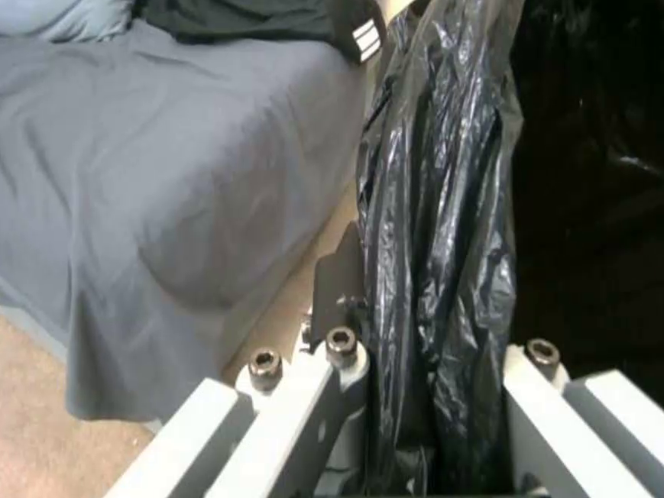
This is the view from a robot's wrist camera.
(1) Judge whether pixel (160, 209) lies more than 20 cm away from the camera. Yes or no?
Solution: yes
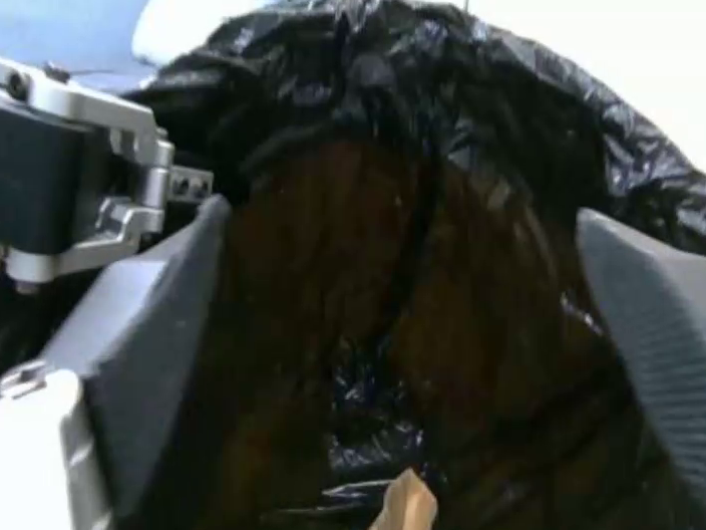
(2) Judge whether pixel (201, 7) lies more than 170 cm away from the camera. Yes or no?
Solution: no
